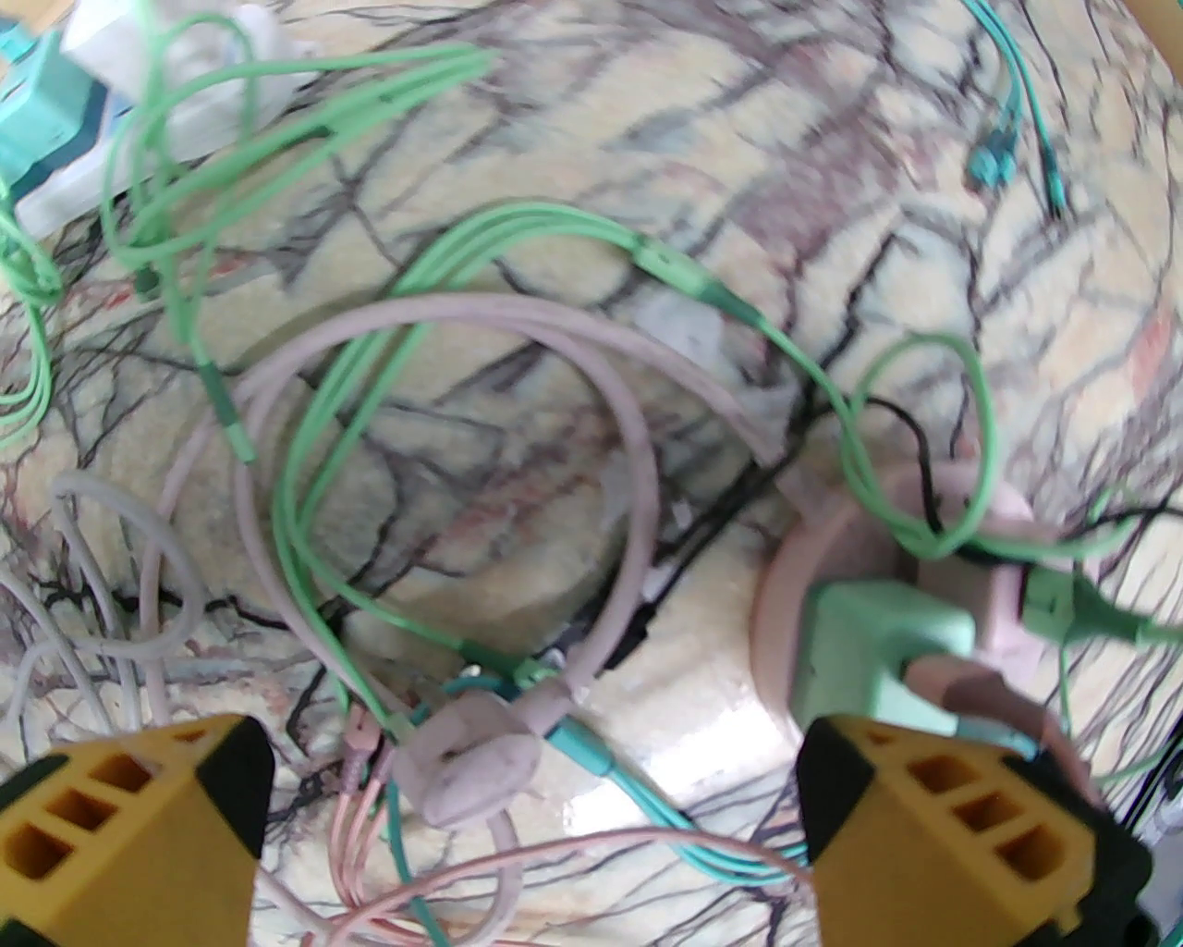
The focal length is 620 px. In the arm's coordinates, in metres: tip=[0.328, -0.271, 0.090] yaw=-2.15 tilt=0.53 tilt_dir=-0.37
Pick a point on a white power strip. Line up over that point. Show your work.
White power strip: at (203, 126)
Where the gripper would land: (540, 628)
Error right in the picture: about -0.114 m
Error up in the picture: about 0.162 m
Picture right, in the arm's axes = (cos(yaw), sin(yaw)) = (cos(-2.15), sin(-2.15)) = (-0.547, -0.837)
Picture up, in the arm's axes = (-sin(yaw), cos(yaw)) = (0.837, -0.547)
Move = error right * picture right + error up * picture up = -0.114 * (-0.547, -0.837) + 0.162 * (0.837, -0.547) = (0.198, 0.007) m
Goal = tip + move = (0.328, -0.271) + (0.198, 0.007) = (0.526, -0.264) m
Distance to move = sqrt(0.198^2 + 0.007^2) = 0.198 m
Lined up already (within 0.02 m)? 0.198 >= 0.02, so no
